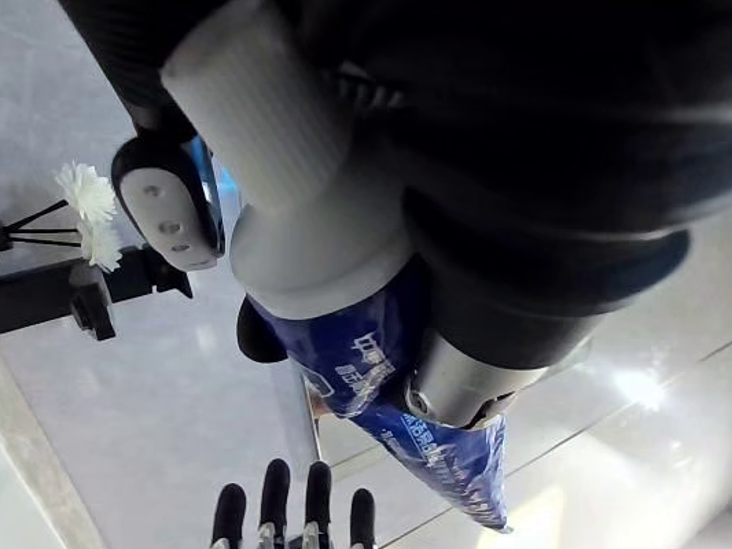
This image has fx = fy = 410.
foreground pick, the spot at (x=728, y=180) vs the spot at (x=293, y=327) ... spot at (x=728, y=180)
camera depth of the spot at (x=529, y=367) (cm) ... 7.5
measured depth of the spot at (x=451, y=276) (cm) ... 6.5
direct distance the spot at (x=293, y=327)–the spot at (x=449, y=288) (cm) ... 2.9
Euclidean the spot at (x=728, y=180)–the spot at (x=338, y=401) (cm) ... 7.2
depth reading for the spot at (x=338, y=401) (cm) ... 8.7
